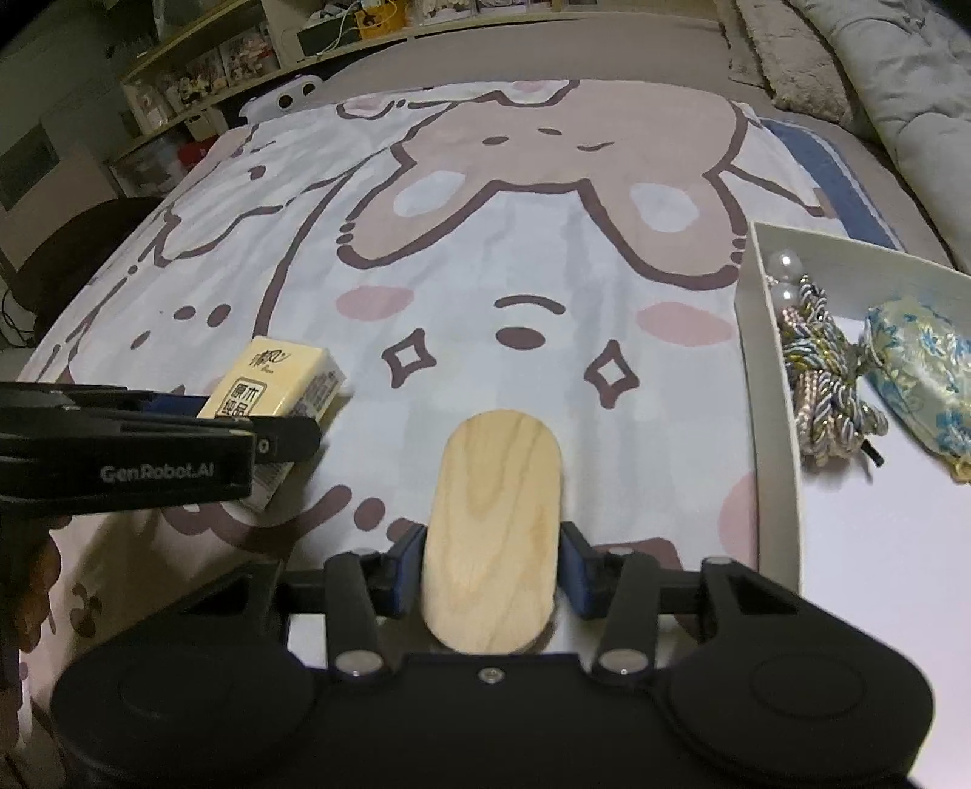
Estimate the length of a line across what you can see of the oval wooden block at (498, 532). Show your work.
Actual size: about 3.9 cm
Endpoints: (428, 527), (558, 537)
Size in pixels = sqrt((558 - 428)^2 + (537 - 527)^2) = 130 px
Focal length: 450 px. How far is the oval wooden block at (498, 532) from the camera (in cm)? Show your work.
Depth = focal length * actual size / size in pixels = 450 * 3.9 / 130 = 13.5 cm
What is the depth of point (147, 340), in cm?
26.5
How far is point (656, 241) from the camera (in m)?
0.24
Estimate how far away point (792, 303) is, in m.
0.16
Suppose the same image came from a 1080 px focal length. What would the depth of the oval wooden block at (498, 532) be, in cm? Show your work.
Depth = focal length * actual size / size in pixels = 1080 * 3.9 / 130 = 32.4 cm
